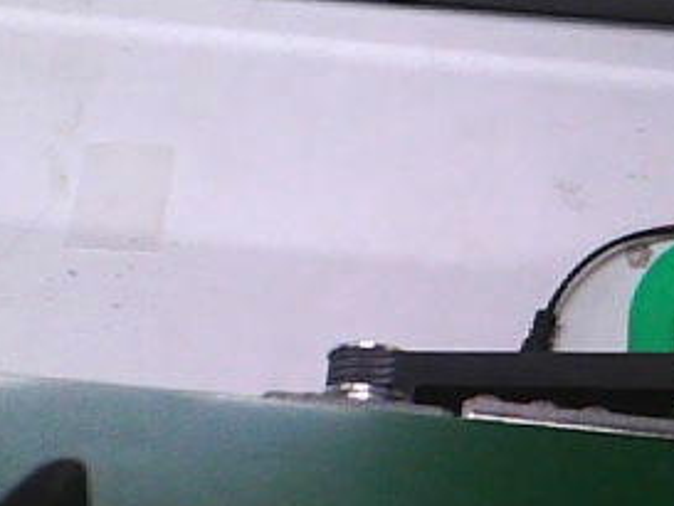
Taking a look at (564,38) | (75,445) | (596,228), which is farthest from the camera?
(564,38)

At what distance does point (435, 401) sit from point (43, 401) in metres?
0.100

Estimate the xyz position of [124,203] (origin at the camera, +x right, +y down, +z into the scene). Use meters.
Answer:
(-0.070, -0.017, 0.408)

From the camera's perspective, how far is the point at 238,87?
42.7cm

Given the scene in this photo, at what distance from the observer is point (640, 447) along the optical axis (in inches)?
11.52

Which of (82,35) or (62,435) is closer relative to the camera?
(62,435)

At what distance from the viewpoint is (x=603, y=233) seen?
394 mm

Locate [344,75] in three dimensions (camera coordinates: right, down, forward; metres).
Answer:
(0.003, -0.063, 0.427)

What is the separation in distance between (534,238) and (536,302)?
23 mm

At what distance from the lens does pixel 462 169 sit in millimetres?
408

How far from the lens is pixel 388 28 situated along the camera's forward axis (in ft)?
1.431

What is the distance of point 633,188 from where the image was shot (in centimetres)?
40.1

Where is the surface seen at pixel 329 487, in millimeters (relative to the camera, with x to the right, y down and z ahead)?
(-2, 56, 293)

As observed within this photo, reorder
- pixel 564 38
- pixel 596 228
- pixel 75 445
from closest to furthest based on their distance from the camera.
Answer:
1. pixel 75 445
2. pixel 596 228
3. pixel 564 38

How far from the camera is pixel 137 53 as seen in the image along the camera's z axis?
435 mm

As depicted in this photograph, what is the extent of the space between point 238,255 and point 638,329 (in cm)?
13.1

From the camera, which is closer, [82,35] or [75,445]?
[75,445]

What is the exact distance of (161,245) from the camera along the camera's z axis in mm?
400

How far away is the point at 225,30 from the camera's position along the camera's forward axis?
0.438 meters

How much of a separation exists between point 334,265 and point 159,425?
0.357 feet

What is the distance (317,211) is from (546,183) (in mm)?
77

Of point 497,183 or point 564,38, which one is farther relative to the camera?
point 564,38
